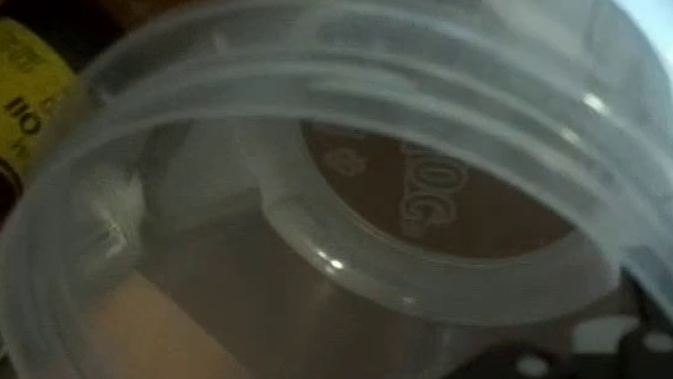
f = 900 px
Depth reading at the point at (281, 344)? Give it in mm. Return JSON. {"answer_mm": 208}
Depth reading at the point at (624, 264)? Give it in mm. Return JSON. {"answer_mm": 124}
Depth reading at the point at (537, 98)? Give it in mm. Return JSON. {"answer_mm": 124}
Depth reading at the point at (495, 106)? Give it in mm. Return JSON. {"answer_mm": 122}
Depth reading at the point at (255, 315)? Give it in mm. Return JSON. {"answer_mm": 208}
